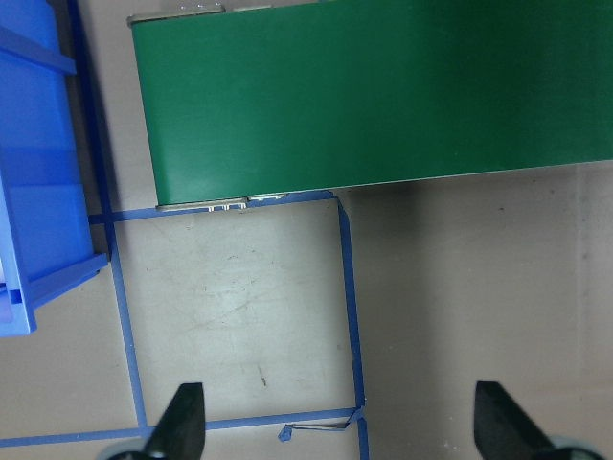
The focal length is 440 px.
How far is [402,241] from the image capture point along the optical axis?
1.500 ft

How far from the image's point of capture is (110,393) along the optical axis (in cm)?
48.2

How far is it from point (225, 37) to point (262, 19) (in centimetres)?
3.4

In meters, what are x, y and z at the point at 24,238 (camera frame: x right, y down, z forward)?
(-0.220, 0.005, 0.342)

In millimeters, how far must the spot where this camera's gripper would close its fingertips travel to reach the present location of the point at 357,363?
330

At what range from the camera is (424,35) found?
14.27 inches

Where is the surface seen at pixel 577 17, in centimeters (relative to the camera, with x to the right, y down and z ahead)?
(21.9, -17.5, 36.0)

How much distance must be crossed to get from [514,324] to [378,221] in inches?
7.20

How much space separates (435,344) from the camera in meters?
0.474

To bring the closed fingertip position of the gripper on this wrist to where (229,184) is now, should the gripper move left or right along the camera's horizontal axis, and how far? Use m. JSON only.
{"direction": "left", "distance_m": 0.080}

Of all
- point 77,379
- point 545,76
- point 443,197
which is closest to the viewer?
point 545,76

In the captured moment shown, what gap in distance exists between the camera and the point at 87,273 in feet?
1.371

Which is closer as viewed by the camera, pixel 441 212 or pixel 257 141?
pixel 257 141

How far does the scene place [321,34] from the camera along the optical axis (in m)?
0.362

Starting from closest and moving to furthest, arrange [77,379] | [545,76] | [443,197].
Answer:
1. [545,76]
2. [443,197]
3. [77,379]

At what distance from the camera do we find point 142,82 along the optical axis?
36.7 centimetres

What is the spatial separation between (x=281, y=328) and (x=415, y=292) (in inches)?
5.75

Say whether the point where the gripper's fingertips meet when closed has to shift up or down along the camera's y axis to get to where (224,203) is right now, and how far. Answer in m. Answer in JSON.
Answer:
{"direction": "up", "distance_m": 0.082}

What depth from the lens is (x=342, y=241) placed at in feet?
1.500

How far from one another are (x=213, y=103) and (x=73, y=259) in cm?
19.8

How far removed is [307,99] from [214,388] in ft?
1.044

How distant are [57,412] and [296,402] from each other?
262 millimetres

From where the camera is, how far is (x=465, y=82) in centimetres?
36.8

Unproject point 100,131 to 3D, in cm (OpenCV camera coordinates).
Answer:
(-20.7, -9.9, 44.0)

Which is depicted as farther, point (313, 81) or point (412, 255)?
point (412, 255)

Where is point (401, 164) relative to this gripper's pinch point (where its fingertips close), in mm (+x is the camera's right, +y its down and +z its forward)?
(66, -115, 216)

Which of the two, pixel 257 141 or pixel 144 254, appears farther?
pixel 144 254
